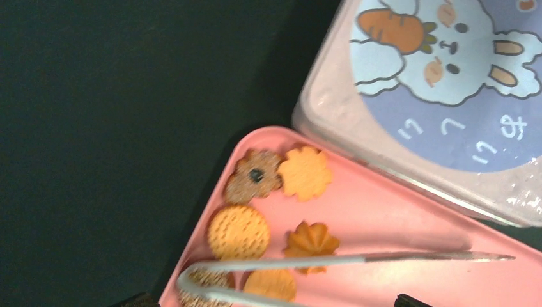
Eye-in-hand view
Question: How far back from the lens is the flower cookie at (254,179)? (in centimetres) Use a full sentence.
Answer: In camera coordinates, the flower cookie at (254,179) has a depth of 22 cm.

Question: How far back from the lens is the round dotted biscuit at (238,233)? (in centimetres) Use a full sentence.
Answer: In camera coordinates, the round dotted biscuit at (238,233) has a depth of 22 cm.

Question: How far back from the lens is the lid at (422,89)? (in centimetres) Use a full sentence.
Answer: In camera coordinates, the lid at (422,89) has a depth of 18 cm.

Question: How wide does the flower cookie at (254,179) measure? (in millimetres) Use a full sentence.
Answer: The span of the flower cookie at (254,179) from edge to edge is 39 mm.

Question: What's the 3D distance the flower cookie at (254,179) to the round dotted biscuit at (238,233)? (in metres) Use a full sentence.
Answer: The Euclidean distance from the flower cookie at (254,179) to the round dotted biscuit at (238,233) measures 0.04 m.

